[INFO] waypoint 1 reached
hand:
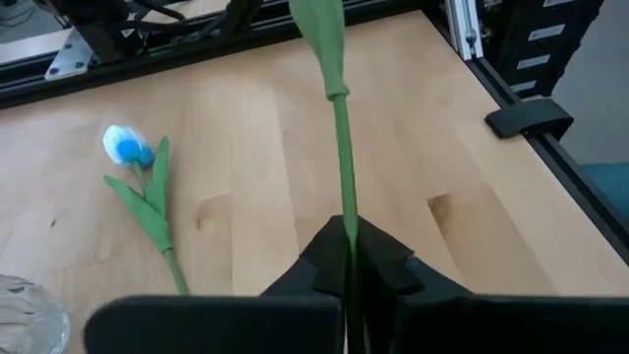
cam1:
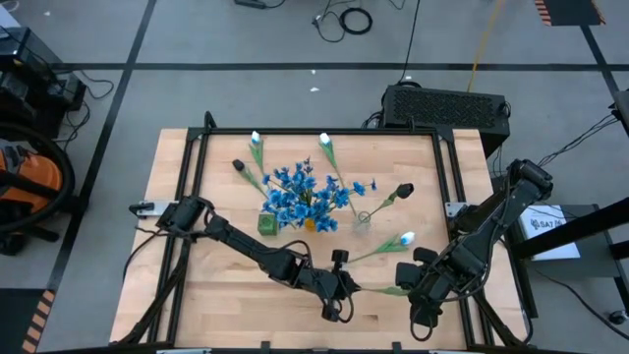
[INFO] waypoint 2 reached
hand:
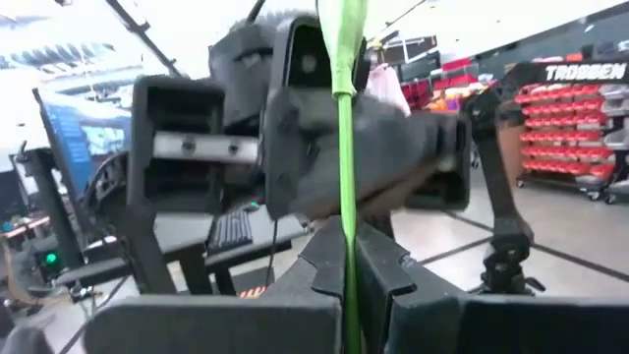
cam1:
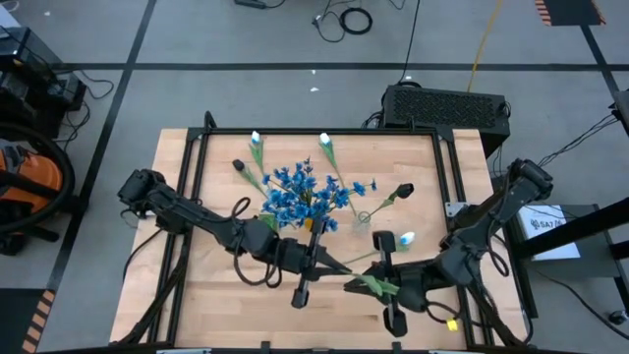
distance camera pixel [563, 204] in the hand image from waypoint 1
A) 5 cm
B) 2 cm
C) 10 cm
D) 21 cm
D) 21 cm
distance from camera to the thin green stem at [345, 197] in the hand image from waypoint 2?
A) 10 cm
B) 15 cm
A) 10 cm
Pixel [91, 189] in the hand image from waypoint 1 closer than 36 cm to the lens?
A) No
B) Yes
B) Yes
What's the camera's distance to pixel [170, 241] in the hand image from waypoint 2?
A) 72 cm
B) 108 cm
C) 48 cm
B) 108 cm
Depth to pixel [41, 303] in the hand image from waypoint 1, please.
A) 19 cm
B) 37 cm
A) 19 cm
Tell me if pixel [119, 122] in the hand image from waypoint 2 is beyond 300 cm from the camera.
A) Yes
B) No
B) No
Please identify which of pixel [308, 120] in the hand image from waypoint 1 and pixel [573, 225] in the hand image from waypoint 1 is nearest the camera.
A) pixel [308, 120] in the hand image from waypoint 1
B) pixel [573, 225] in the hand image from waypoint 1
B) pixel [573, 225] in the hand image from waypoint 1
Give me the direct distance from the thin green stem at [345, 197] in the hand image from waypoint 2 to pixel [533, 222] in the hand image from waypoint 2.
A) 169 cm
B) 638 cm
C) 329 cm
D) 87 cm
C) 329 cm
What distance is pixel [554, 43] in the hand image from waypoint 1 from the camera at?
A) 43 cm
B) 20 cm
A) 43 cm
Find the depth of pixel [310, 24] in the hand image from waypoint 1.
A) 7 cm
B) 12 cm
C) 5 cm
B) 12 cm
